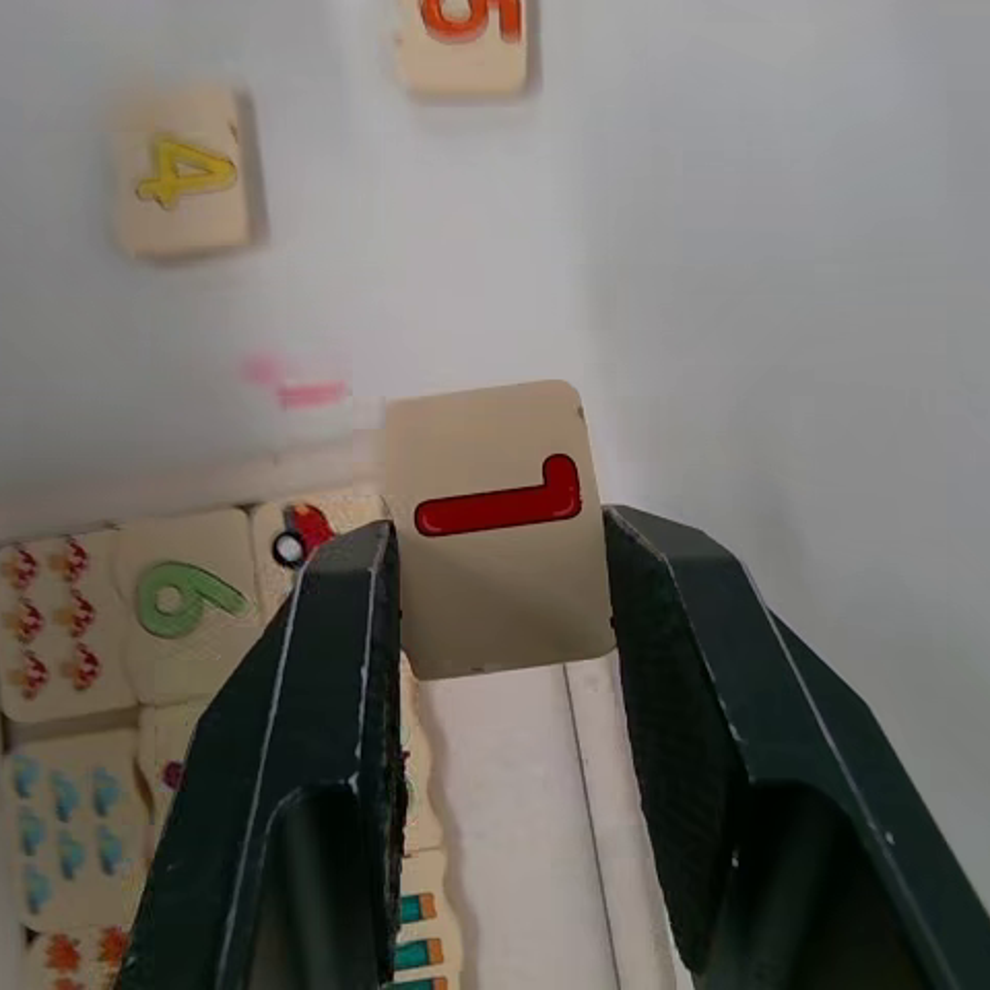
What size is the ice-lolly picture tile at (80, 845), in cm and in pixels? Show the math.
Physical size ≈ 3.6 cm
Endpoints: (70, 737), (88, 924)
Apparent size = sqrt((88 - 70)^2 + (924 - 737)^2) = 188 px
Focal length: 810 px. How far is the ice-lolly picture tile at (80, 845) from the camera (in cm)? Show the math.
Depth = focal length * physical size / apparent size = 810 * 3.6 / 188 = 15.5 cm
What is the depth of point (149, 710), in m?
0.155
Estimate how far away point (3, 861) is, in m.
0.154
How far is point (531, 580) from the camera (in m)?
0.096
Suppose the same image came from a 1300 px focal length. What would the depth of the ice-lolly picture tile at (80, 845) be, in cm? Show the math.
Depth = focal length * physical size / apparent size = 1300 * 3.6 / 188 = 24.9 cm
